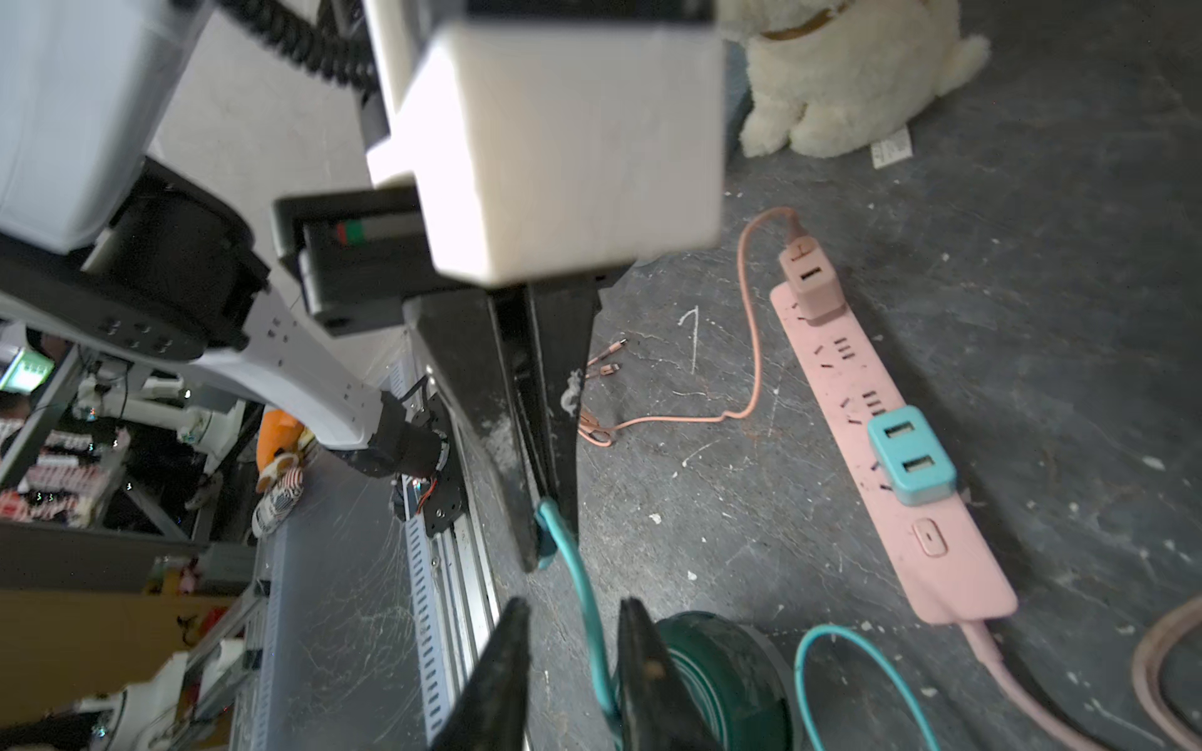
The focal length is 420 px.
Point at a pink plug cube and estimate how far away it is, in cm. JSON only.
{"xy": [809, 279], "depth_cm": 28.8}
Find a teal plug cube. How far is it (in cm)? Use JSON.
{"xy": [910, 456], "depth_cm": 22.0}
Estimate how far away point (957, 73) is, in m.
0.31
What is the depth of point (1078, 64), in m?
0.30
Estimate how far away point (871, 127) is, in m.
0.34
